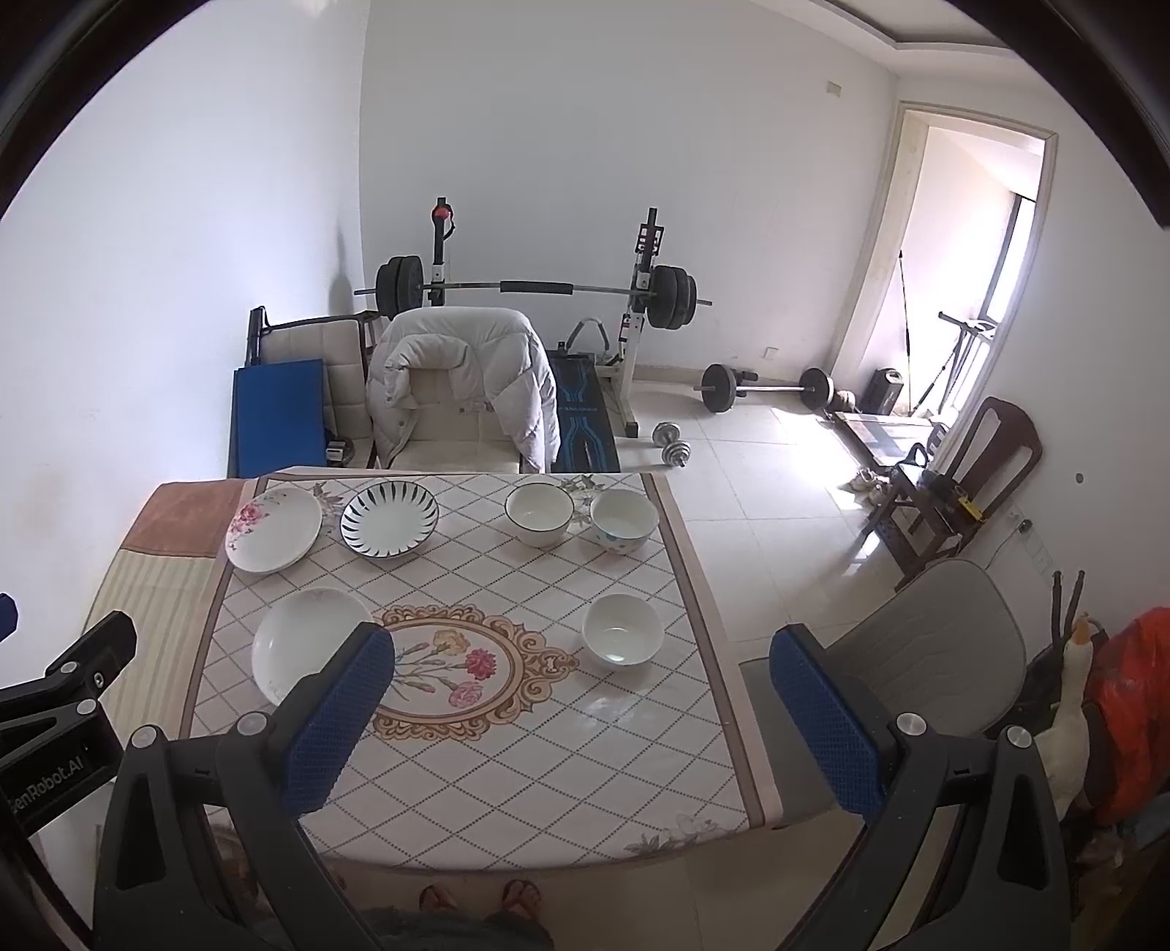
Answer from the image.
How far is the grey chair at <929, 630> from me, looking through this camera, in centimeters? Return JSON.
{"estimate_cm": 71.2}
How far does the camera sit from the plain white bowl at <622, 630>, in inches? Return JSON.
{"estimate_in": 25.8}
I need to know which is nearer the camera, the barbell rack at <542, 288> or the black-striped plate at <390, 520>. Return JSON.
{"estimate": "black-striped plate"}
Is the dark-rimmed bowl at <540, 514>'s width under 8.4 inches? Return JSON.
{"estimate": true}
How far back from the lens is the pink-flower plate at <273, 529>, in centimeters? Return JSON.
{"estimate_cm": 70.7}
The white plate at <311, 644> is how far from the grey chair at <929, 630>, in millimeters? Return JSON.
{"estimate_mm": 1145}
